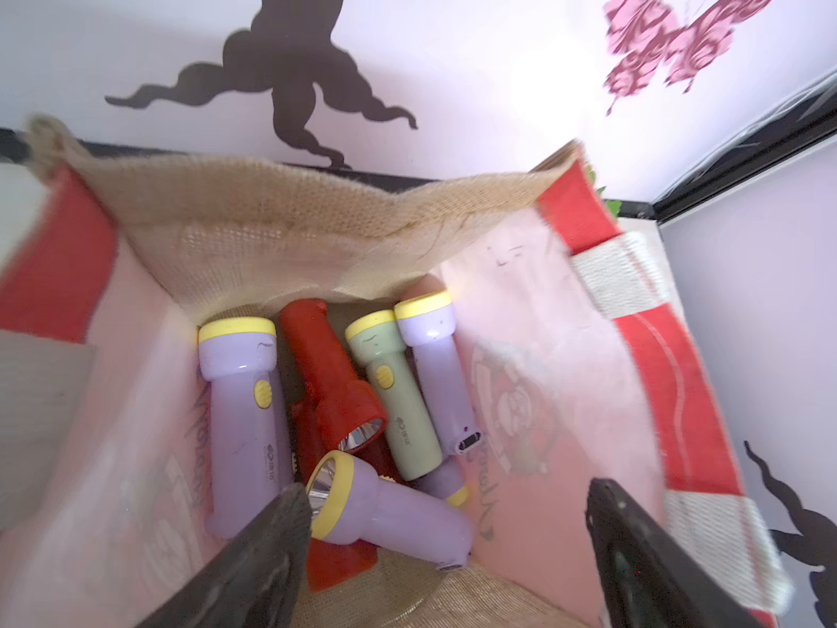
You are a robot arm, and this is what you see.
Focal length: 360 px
Suppose a gust pushed the lilac flashlight near (241, 430) rightward in the camera's view. Would that bring it nearer to the pale green flashlight near (400, 407) side to side?
yes
Once the image is turned upside down by a half-turn rotation, is the pale green flashlight near (400, 407) on the left or right of the lilac flashlight near (241, 430)?
left
